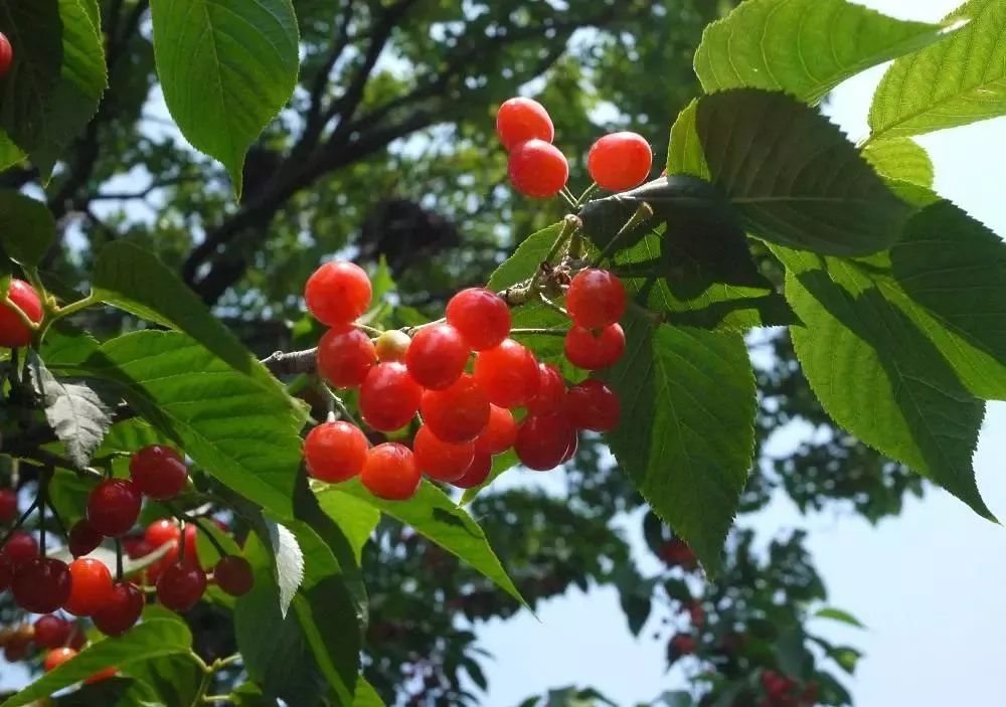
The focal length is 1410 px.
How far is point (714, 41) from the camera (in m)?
0.415
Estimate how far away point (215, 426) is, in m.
0.423
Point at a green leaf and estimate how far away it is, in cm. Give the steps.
Location: (686, 427)
Endpoints: (672, 327), (710, 572)
Span in pixels = √((710 − 672)² + (572 − 327)²) = 248 px
Real span ≈ 7.9 cm
Distance from the camera = focal length × real span ÷ span in pixels = 1410 × 7.9 ÷ 248 = 44.9 cm
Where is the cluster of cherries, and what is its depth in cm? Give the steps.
Location: (458, 390)
Endpoints: (307, 435), (621, 354)
Span in pixels = √((621 − 307)² + (435 − 354)²) = 324 px
Real span ≈ 9.5 cm
Distance from the camera = focal length × real span ÷ span in pixels = 1410 × 9.5 ÷ 324 = 41.3 cm
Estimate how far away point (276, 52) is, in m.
0.455
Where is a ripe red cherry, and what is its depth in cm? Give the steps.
Location: (508, 374)
Endpoints: (488, 350), (529, 399)
Span in pixels = √((529 − 488)² + (399 − 350)²) = 64 px
Real span ≈ 1.9 cm
Distance from the camera = focal length × real span ÷ span in pixels = 1410 × 1.9 ÷ 64 = 41.9 cm
